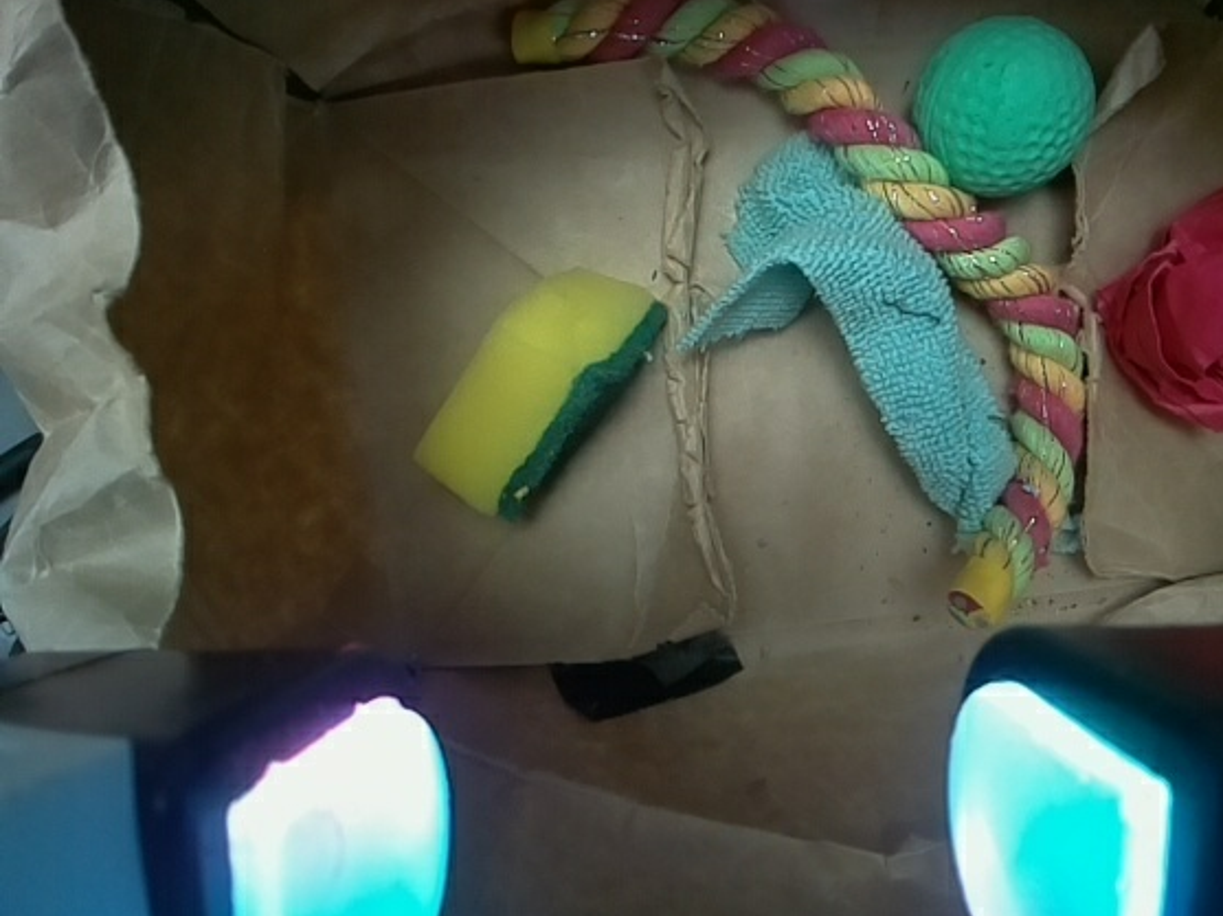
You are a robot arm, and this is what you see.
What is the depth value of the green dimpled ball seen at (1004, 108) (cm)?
about 15.7cm

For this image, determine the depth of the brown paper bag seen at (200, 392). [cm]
about 15.3cm

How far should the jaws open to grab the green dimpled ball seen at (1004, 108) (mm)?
about 38mm

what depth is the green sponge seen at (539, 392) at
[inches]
about 6.3in

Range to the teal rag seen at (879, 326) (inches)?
about 6.7in

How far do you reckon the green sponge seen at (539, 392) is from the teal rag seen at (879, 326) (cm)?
about 8.0cm

